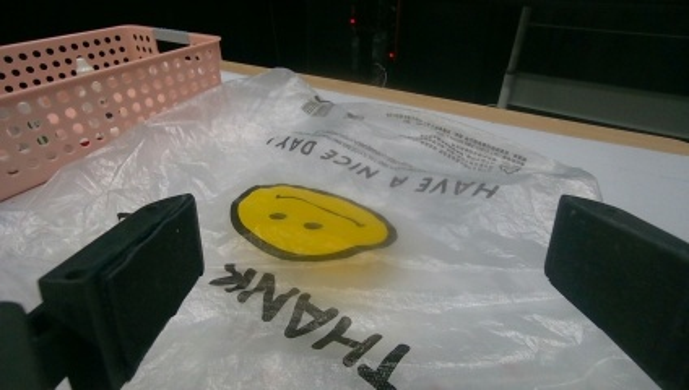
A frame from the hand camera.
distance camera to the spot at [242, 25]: 1.399 m
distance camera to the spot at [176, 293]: 0.078 m
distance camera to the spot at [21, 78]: 0.438 m
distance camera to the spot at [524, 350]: 0.172 m
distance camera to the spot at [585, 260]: 0.077 m
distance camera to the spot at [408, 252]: 0.235 m
